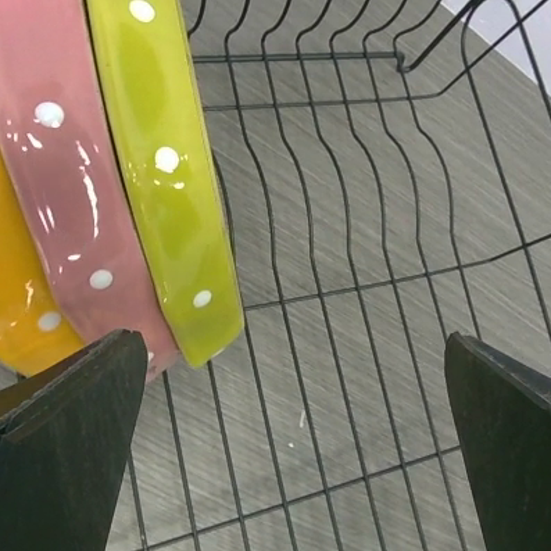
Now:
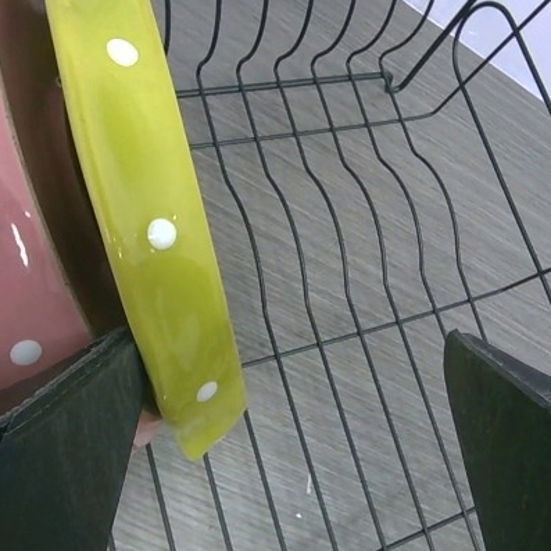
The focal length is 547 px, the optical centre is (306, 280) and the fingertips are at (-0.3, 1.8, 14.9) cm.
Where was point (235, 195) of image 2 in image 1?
[254, 156]
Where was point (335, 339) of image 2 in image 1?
[333, 292]
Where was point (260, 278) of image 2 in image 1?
[271, 233]
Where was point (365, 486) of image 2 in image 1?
[353, 426]
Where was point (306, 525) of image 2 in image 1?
[297, 454]
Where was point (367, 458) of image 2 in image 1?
[355, 401]
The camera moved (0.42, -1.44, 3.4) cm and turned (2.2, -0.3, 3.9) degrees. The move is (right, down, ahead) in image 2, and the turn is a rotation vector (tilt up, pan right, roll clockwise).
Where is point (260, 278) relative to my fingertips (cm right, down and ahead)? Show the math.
Match in image 1: (271, 233)
Lens distortion: small
Without the rotation = (271, 233) rotated by (-2.2, 0.3, -3.9) degrees = (272, 256)
Shift in y = 256 − 278 = -22 px
Pixels from centre = 256 − 280 = -24 px
Depth = (focal length × move down − pixels from centre × move ahead) ÷ shift = (547 × (-1.44) − (-24) × 3.4) ÷ (-22) = (-787.68 − (-81.6)) ÷ (-22) = -706.08 ÷ (-22) = 32.1 cm
Right of the camera = (x − centre x) × depth ÷ focal length = (260 − 306) × 32.1 ÷ 547 = -2.7 cm
Down from the camera = (y − centre y) × depth ÷ focal length = (278 − 280) × 32.1 ÷ 547 = -0.1 cm
Offset = (right, down, depth) − fingertips = (-2.7, -0.1, 32.1) − (-0.3, 1.8, 14.9) = (-2.4, -1.9, 17.2) cm
Would the fingertips close on that exact spot? no
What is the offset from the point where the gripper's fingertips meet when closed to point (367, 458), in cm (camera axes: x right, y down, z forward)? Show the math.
Match in image 1: (355, 401)
Lens distortion: small
Without the rotation = (355, 401) rotated by (-2.2, 0.3, -3.9) degrees = (367, 420)
Shift in y = 420 − 458 = -38 px
Pixels from centre = 420 − 280 = 140 px
Depth = (focal length × move down − pixels from centre × move ahead) ÷ shift = (547 × (-1.44) − 140 × 3.4) ÷ (-38) = (-787.68 − 476) ÷ (-38) = -1263.68 ÷ (-38) = 33.3 cm
Right of the camera = (x − centre x) × depth ÷ focal length = (367 − 306) × 33.3 ÷ 547 = 3.7 cm
Down from the camera = (y − centre y) × depth ÷ focal length = (458 − 280) × 33.3 ÷ 547 = 10.8 cm
Offset = (right, down, depth) − fingertips = (3.7, 10.8, 33.3) − (-0.3, 1.8, 14.9) = (4.0, 9.0, 18.4) cm
Would the fingertips close on that exact spot? no
